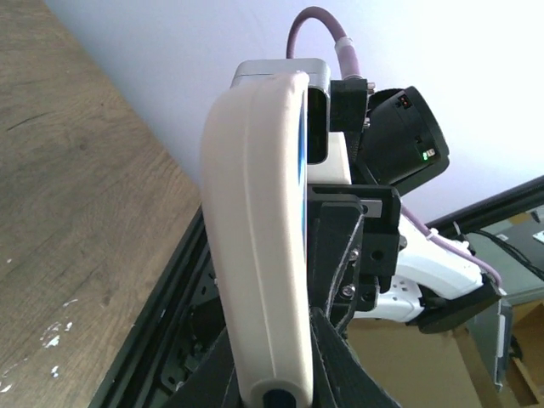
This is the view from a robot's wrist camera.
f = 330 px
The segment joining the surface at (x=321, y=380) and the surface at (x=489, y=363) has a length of 30 inches.
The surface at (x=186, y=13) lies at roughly 22 inches from the camera.
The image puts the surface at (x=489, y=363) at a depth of 25 inches.
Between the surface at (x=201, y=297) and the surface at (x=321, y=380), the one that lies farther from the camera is the surface at (x=201, y=297).
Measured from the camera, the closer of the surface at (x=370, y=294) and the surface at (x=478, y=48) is the surface at (x=370, y=294).
